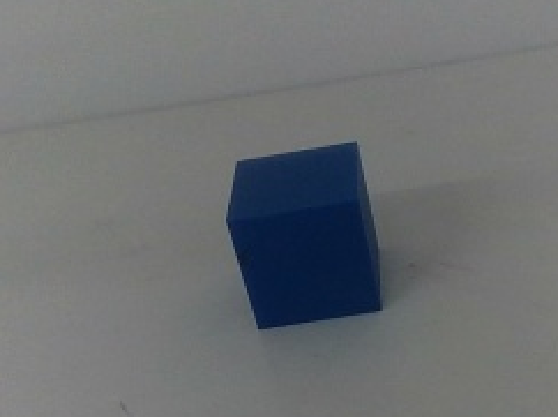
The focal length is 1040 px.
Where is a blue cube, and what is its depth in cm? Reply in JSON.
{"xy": [303, 231], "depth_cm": 39.6}
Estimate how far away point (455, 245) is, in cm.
45.3
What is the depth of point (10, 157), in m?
0.626
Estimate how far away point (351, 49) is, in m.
0.625
